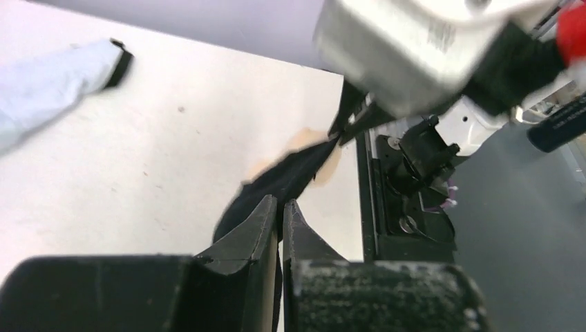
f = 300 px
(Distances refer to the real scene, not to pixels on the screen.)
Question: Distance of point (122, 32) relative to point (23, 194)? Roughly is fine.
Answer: approximately 339 millimetres

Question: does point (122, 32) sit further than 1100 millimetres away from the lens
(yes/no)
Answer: no

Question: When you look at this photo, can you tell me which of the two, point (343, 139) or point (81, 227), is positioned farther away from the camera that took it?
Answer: point (81, 227)

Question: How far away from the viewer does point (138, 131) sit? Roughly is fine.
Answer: approximately 465 millimetres

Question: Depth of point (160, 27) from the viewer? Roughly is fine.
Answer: approximately 605 millimetres

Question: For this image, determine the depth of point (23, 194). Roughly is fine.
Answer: approximately 380 millimetres

